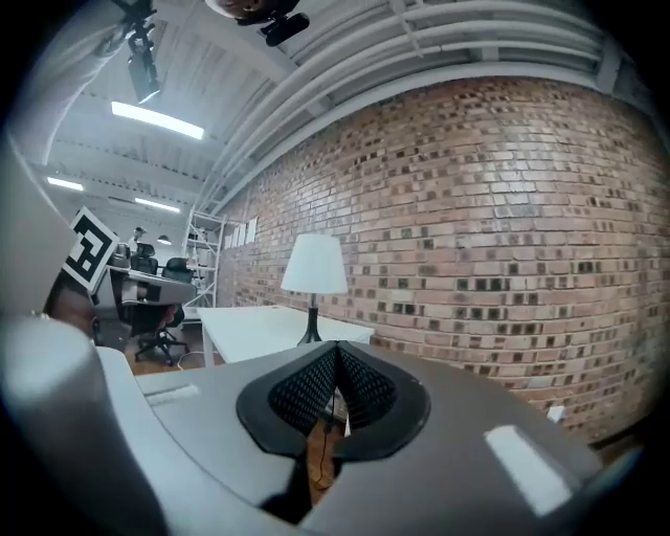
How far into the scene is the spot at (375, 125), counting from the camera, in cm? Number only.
90.2

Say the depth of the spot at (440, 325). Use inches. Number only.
23.1

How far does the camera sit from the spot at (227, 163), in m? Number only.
1.921

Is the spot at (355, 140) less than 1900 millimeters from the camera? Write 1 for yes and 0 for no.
1

